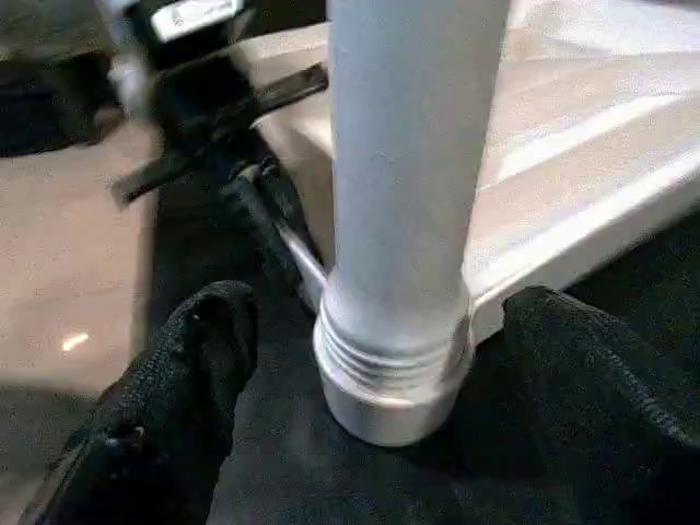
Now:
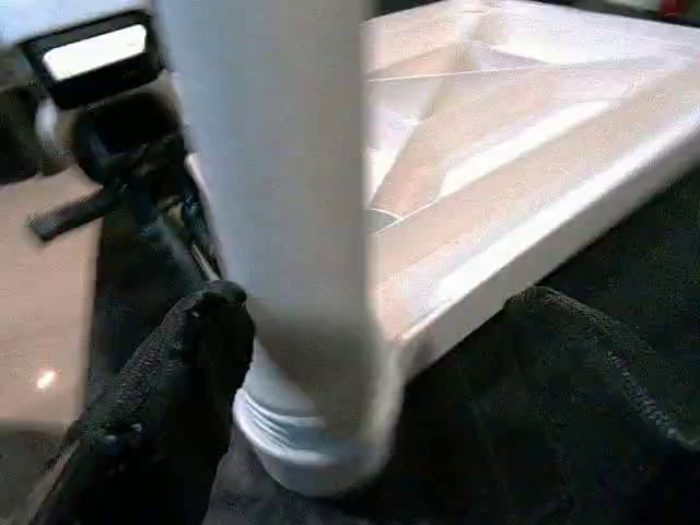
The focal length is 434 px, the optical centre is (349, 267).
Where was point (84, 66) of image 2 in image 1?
[168, 34]
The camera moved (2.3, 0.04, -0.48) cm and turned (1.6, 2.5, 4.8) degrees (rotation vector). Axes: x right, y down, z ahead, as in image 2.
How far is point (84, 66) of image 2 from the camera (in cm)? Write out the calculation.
Match in image 1: (168, 34)
Lens distortion: small
With the camera's turn undone = (168, 34) rotated by (-1.6, -2.5, -4.8) degrees = (129, 62)
Disparity in x = 129 - 84 = 45 px
Pixels from centre = 129 - 349 = -220 px
Depth = (focal length · move right - pixels from centre · move ahead) / disparity = (434 · 2.3 - (-220) · (-0.48)) / 45 = (998.2 - 105.6) / 45 = 892.6 / 45 = 19.8 cm
